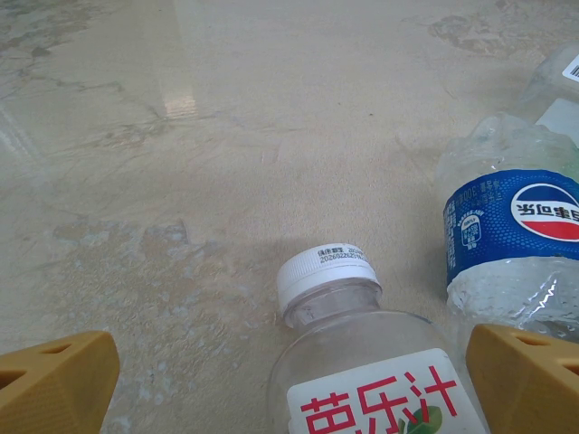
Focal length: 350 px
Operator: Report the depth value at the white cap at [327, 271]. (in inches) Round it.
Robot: 5in
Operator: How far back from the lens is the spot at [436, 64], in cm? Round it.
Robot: 30cm
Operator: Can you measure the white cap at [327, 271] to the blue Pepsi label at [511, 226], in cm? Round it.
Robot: 7cm
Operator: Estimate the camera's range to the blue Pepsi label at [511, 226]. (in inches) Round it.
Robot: 5in
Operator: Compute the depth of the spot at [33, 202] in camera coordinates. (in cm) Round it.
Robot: 20cm
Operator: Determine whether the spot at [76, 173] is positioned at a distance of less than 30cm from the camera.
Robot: Yes
